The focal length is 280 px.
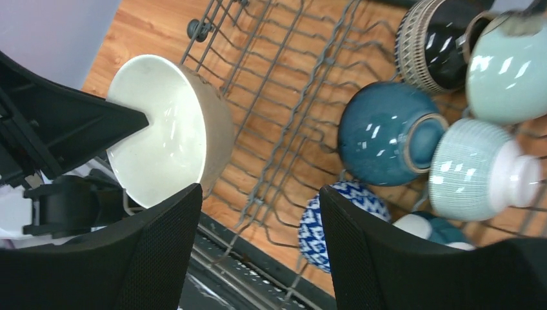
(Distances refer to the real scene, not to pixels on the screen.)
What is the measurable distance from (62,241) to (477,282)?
0.480 m

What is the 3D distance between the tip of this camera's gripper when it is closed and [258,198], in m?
0.280

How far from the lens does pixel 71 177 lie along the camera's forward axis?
0.408 metres

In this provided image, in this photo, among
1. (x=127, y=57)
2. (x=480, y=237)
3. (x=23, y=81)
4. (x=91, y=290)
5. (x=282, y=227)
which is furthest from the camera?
(x=127, y=57)

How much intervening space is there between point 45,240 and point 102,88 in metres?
0.326

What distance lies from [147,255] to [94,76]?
2.090ft

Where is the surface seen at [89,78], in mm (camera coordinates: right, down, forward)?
(-389, -161, 590)

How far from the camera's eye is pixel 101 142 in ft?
0.735

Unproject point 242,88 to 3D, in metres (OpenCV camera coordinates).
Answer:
(-0.046, -0.106, 0.451)

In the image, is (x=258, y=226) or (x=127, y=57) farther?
(x=127, y=57)

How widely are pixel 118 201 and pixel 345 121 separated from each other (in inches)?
15.85

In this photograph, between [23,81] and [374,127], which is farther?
[374,127]

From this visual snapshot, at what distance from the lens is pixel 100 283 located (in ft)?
0.200

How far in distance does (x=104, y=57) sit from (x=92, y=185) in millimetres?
307

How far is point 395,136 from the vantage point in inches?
10.58

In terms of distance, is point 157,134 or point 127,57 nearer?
point 157,134

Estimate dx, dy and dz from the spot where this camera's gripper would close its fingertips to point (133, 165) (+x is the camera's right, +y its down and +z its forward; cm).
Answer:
(-11.4, -0.9, 9.3)

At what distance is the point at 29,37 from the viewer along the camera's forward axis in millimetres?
537

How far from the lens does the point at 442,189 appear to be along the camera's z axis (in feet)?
0.884

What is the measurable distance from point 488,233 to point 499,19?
9.17 inches

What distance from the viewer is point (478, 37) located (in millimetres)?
270

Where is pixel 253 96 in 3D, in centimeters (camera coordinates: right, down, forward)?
(-2.8, -9.2, 45.1)

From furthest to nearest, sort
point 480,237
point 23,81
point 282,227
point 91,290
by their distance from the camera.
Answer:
point 282,227 → point 480,237 → point 23,81 → point 91,290

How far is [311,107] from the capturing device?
0.415 m

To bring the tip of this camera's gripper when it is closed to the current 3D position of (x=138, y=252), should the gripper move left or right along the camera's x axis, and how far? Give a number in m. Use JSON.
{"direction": "left", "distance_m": 0.032}

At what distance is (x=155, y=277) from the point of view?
0.089 m

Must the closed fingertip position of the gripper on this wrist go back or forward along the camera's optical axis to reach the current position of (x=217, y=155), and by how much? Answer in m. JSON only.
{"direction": "forward", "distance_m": 0.051}
